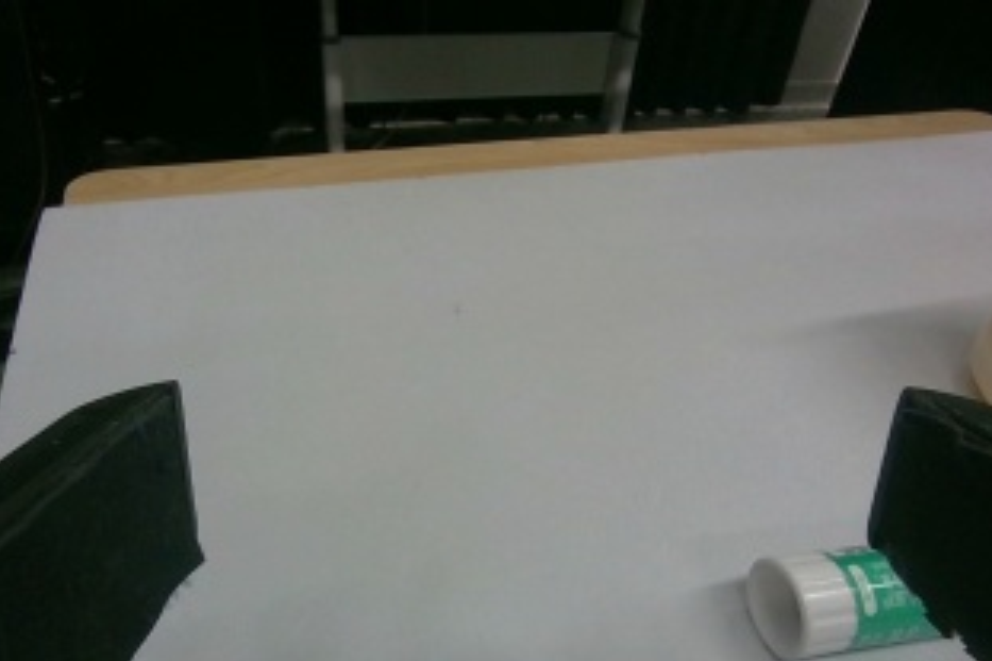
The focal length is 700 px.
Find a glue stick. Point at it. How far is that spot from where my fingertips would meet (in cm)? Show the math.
Where the fingertips would meet: at (524, 430), depth ≈ 11.4 cm
Glue stick: at (830, 598), depth ≈ 17.0 cm
Forward = object depth - fingertip depth = 17.0 - 11.4 = 5.6 cm
Right of the fingertips ≈ 8.1 cm
Down from the fingertips ≈ 4.5 cm
Total distance = √(forward² + right² + down²) = √(5.6² + 8.1² + 4.5²) = 10.8 cm
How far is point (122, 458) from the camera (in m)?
0.071
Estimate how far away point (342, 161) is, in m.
0.472
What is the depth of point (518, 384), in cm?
26.5
